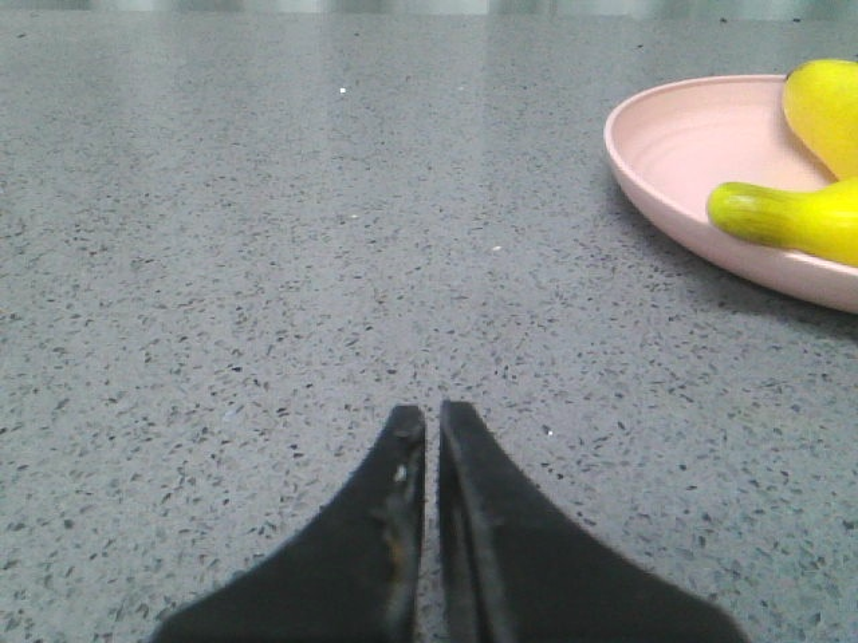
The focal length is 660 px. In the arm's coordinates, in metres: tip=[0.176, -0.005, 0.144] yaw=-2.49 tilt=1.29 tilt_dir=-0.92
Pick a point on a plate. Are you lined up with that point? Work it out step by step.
Plate: pixel (684, 137)
Where the gripper would land if lowered straight down: (416, 601)
Error right in the image ≈ 0.128 m
Error up in the image ≈ 0.235 m
Image right, in the arm's axes = (cos(yaw), sin(yaw)) = (cos(-2.49), sin(-2.49)) = (-0.795, -0.606)
Image up, in the arm's axes = (-sin(yaw), cos(yaw)) = (0.606, -0.795)
Move = error right × image right + error up × image up = 0.128 × (-0.795, -0.606) + 0.235 × (0.606, -0.795) = (0.041, -0.264) m
Goal = tip + move = (0.176, -0.005) + (0.041, -0.264) = (0.217, -0.269) m
Length of the move = √(0.041² + (-0.264)²) = 0.267 m
Lined up (within 0.02 m)? 0.267 ≥ 0.02, so no
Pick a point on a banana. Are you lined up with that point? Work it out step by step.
Banana: pixel (821, 90)
Where the gripper would land if lowered straight down: (416, 601)
Error right in the image ≈ 0.174 m
Error up in the image ≈ 0.216 m
Image right, in the arm's axes = (cos(yaw), sin(yaw)) = (cos(-2.49), sin(-2.49)) = (-0.795, -0.606)
Image up, in the arm's axes = (-sin(yaw), cos(yaw)) = (0.606, -0.795)
Move = error right × image right + error up × image up = 0.174 × (-0.795, -0.606) + 0.216 × (0.606, -0.795) = (-0.007, -0.277) m
Goal = tip + move = (0.176, -0.005) + (-0.007, -0.277) = (0.169, -0.282) m
Length of the move = √((-0.007)² + (-0.277)²) = 0.277 m
Lined up (within 0.02 m)? 0.277 ≥ 0.02, so no
